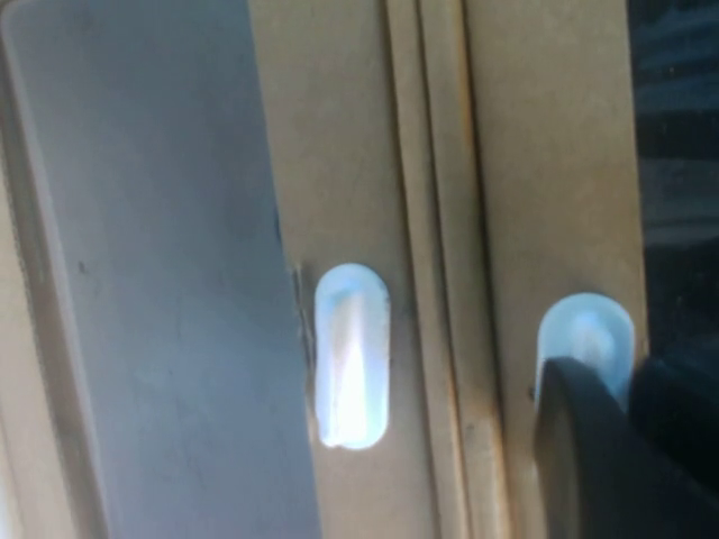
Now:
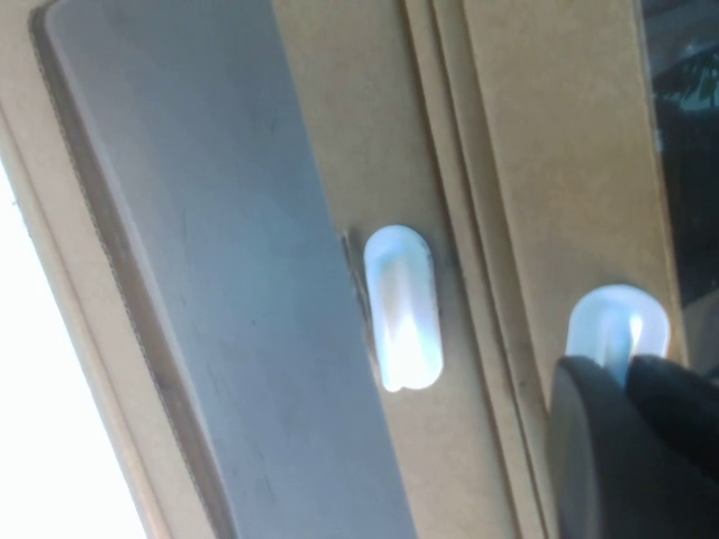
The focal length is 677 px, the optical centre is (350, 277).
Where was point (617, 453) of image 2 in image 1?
on the gripper
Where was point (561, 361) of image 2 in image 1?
moved
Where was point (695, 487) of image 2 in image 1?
on the gripper
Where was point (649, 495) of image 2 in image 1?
on the gripper
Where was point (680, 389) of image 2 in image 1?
on the gripper
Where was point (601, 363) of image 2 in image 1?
moved
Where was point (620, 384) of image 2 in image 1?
on the gripper
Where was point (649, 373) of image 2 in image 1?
on the gripper
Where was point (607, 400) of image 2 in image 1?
on the gripper
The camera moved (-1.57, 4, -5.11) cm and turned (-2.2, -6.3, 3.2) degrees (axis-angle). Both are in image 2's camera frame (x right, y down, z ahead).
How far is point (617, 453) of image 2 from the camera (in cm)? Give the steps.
In image 1: it moves with the camera, so can't triangulate
Depth ≈ 8.2 cm
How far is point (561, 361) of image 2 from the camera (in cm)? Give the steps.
In image 1: it moved, so can't triangulate
Depth ≈ 11.8 cm
